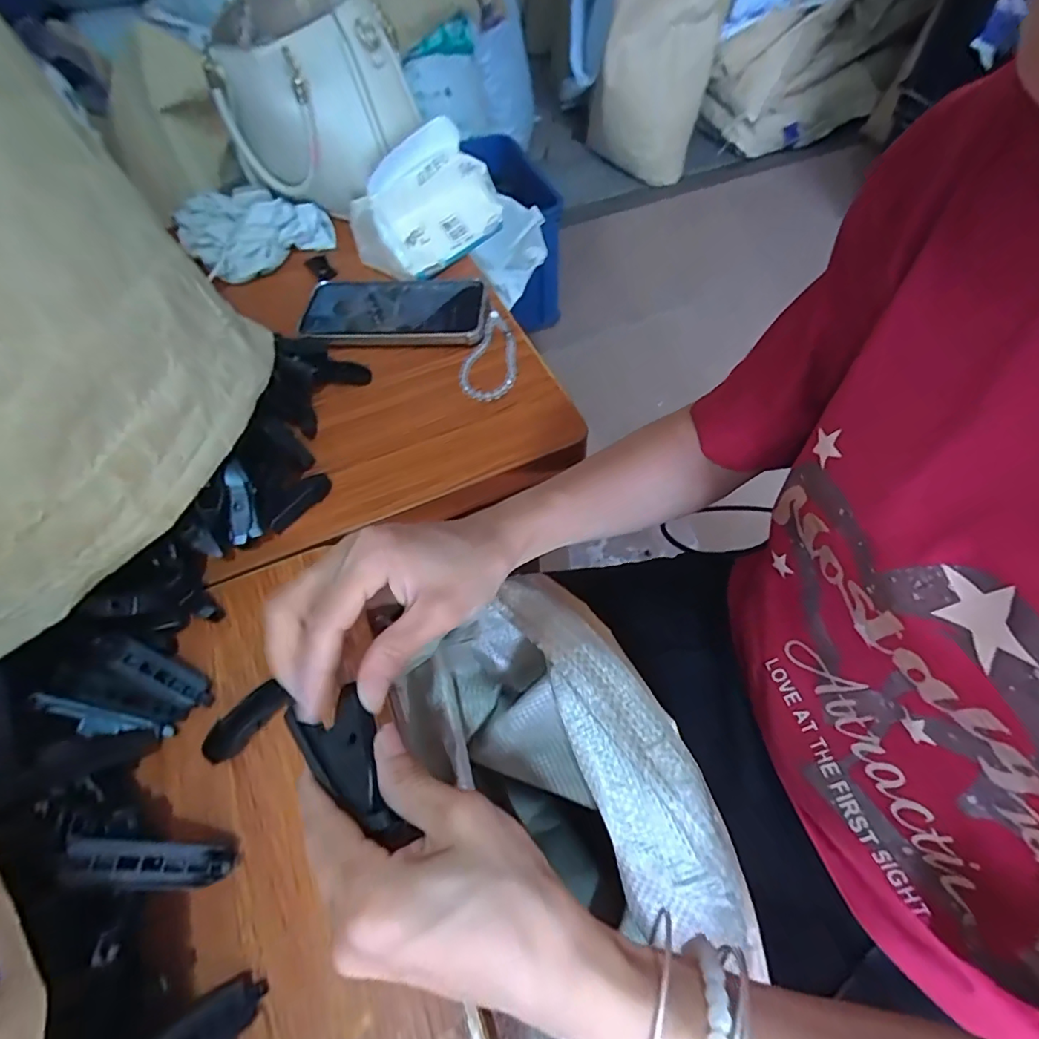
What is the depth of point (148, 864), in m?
0.24
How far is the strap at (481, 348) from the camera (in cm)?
47.4
